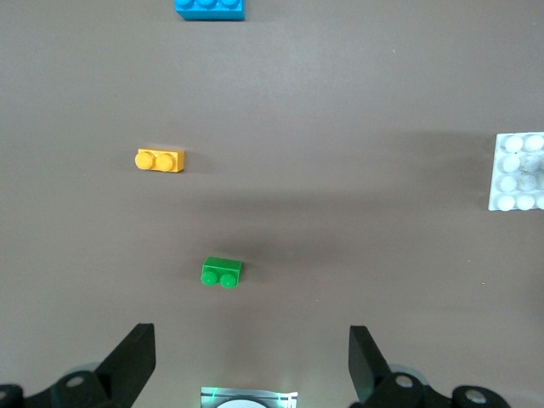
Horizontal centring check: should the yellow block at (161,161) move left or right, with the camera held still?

right

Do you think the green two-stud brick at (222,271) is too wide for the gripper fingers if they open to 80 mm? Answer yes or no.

No

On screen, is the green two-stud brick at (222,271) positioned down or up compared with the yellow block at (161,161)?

down

